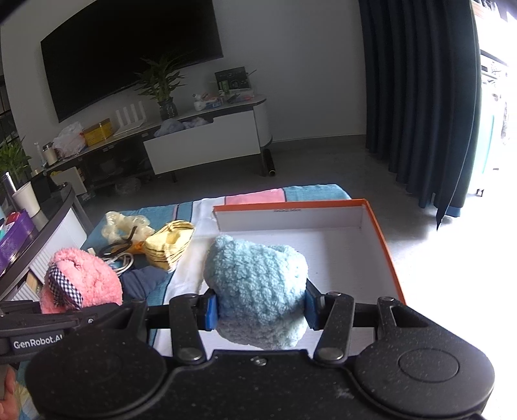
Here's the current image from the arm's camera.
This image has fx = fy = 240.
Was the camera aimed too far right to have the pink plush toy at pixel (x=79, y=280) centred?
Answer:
yes
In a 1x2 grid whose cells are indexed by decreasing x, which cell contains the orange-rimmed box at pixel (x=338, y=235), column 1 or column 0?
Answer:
column 0
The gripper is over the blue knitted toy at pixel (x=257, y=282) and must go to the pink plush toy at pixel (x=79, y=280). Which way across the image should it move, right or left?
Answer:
left
